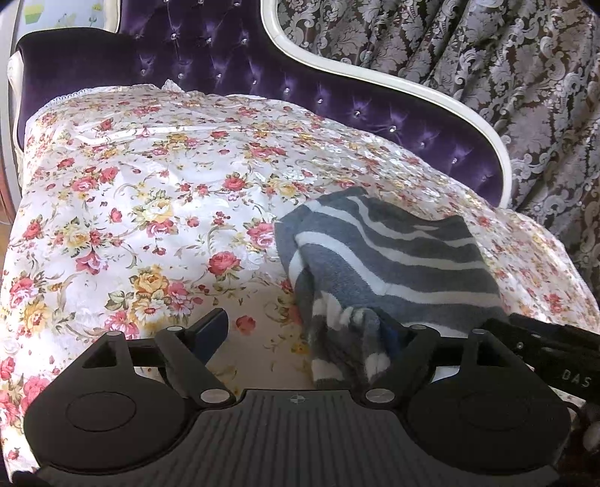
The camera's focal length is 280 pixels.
Of point <212, 100> and point <123, 247>, nearest the camera position is point <123, 247>.
Looking at point <491, 170> and point <345, 142>, the one further back is point <491, 170>.
Relative to the camera, point <195, 86> sits at a depth of 61 cm.
From the lens, point <296, 310> is about 17 cm away.
Going straight from point <195, 86> to point <345, 142> covers 44 cm.
Looking through the camera, point <81, 221> is about 18 cm away.
